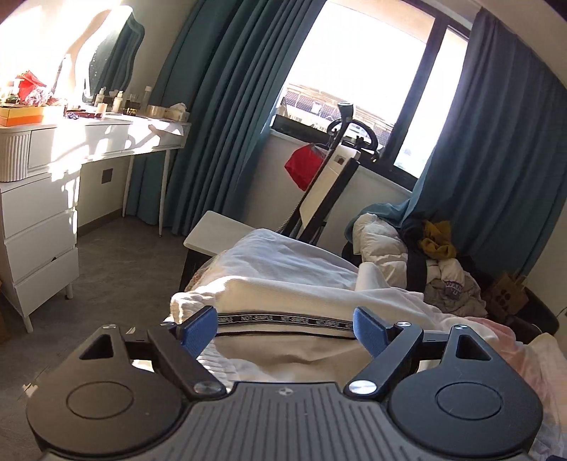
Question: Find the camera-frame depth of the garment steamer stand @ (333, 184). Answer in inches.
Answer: That's 34.6 inches.

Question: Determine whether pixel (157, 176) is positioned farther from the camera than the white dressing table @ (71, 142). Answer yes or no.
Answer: yes

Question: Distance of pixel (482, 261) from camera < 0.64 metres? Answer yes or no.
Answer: no

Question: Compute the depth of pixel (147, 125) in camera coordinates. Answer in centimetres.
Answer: Maybe 101.0 centimetres.

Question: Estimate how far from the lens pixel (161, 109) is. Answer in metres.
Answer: About 1.203 metres.

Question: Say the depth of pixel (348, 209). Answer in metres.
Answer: About 1.605 metres from the camera.

